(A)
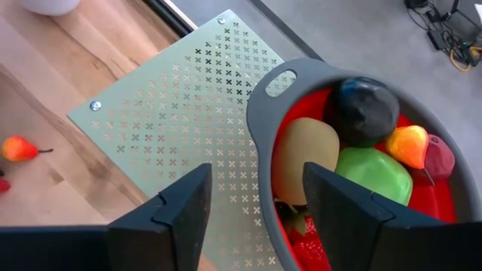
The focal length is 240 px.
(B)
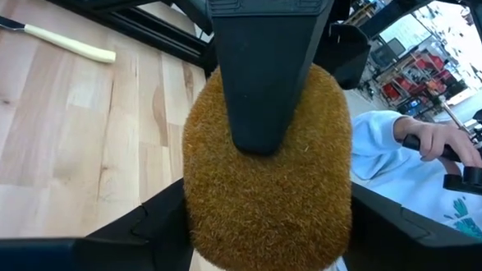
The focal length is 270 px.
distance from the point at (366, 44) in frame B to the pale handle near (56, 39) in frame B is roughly 387 mm
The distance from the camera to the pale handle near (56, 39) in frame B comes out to 353 mm.
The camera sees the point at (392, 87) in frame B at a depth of 4401 mm.
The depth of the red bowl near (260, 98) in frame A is 183 mm.
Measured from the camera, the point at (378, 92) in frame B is 4519 mm away.
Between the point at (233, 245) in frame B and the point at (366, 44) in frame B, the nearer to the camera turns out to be the point at (233, 245) in frame B.
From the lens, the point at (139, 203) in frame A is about 330 mm away.
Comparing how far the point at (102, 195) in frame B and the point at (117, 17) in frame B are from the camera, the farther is the point at (117, 17) in frame B.
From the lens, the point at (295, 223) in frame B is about 71 mm away.
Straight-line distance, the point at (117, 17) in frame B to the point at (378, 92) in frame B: 4827 mm.
